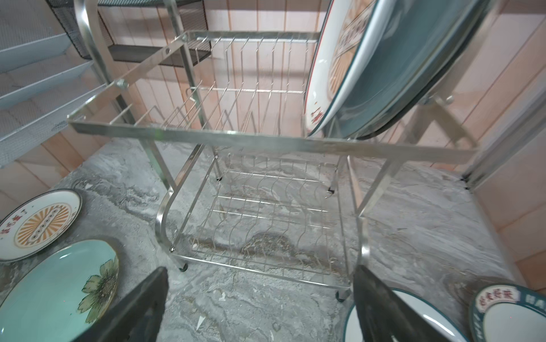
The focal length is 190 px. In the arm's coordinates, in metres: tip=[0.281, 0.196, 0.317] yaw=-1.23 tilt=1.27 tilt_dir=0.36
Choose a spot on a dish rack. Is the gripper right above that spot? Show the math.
Dish rack: at (270, 228)
Going straight down, the gripper lands: below the image
Gap right in the image ≈ 0.009 m
Gap up in the image ≈ 0.193 m
Image right, in the arm's axes = (cos(yaw), sin(yaw)) = (cos(-1.23), sin(-1.23)) = (0.334, -0.942)
Image up, in the arm's axes = (-sin(yaw), cos(yaw)) = (0.942, 0.334)
Move = gap right × image right + gap up × image up = 0.009 × (0.334, -0.942) + 0.193 × (0.942, 0.334) = (0.185, 0.056) m
New position = tip + move = (0.281, 0.196) + (0.185, 0.056) = (0.466, 0.252) m
Distance to move = √(0.185² + 0.056²) = 0.193 m
Lined up (within 0.02 m)? 0.193 ≥ 0.02, so no
